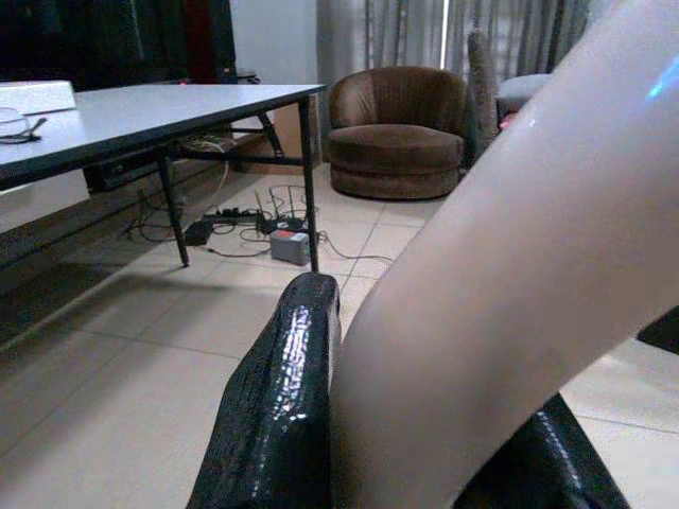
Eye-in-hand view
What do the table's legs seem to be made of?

Dark-painted metal

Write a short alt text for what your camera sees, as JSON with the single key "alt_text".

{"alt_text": "A room with a folding table, a brown rounded armchair, and cables on a tiled floor, with a large pale object close to the camera."}

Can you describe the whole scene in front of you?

You are looking across a room with a pale tiled floor, a light-topped table on the left and a brown rounded armchair in front of grey curtains. Cables and small electronic devices lie on the floor near the table. A large, smooth, pale object fills much of the right side, close to your black gripper fingers.

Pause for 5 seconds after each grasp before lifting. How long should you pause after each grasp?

5 seconds

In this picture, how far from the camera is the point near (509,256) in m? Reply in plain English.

In this image, the depth of the point near (509,256) is roughly 0.056 meters.

